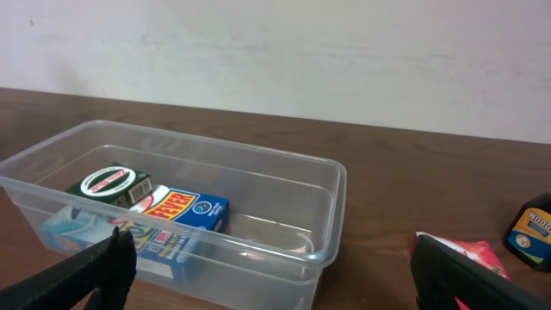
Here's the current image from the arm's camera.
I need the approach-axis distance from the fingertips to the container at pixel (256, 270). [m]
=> ~0.077 m
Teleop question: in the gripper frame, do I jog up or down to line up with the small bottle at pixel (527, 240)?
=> down
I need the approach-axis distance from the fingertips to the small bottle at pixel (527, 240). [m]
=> ~0.161 m
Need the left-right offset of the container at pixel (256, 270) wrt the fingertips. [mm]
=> 12 mm to the left
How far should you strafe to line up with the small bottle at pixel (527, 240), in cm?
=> 27.0 cm to the right
